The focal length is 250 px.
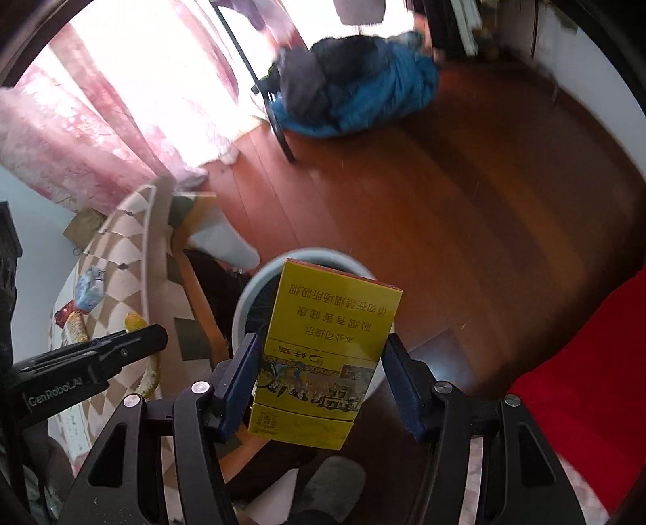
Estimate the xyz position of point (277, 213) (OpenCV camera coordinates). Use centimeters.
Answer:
(-14.1, -20.2, 78.3)

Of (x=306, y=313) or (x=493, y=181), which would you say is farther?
(x=493, y=181)

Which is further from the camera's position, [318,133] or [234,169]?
[234,169]

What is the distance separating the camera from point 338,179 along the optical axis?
753 mm

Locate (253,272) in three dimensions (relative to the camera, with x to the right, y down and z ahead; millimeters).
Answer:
(-205, -10, 739)

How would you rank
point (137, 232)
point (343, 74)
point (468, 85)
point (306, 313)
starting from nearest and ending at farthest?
1. point (306, 313)
2. point (137, 232)
3. point (343, 74)
4. point (468, 85)

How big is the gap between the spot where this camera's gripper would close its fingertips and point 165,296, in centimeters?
31.9

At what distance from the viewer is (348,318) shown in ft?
0.361

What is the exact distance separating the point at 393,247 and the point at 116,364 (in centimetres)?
63.0

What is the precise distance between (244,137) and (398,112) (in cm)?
70.3

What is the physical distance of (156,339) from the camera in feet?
0.461

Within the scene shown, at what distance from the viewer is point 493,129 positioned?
0.642 meters

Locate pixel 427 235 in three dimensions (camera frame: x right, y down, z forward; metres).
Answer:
(0.286, -0.107, 0.617)

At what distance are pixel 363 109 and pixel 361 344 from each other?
78.3cm

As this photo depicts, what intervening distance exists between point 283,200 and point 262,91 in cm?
45.5

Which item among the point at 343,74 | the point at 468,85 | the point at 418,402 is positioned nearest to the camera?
the point at 418,402

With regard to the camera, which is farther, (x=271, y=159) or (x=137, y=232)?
(x=271, y=159)

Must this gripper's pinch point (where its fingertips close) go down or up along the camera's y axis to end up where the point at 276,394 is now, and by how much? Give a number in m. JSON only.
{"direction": "down", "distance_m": 0.022}

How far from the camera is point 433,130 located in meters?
0.710

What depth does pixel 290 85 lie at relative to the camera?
0.605 metres

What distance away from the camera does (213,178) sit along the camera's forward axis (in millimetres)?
963

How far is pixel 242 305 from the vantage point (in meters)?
0.394

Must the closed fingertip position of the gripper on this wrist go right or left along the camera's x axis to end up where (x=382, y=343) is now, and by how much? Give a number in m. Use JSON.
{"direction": "right", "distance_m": 0.028}

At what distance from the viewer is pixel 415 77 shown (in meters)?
0.576

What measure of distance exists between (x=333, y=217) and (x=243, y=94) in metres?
0.687

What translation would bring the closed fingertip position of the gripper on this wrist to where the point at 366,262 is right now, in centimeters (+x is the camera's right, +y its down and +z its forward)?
(11.9, -7.0, 51.7)

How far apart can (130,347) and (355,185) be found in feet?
2.385
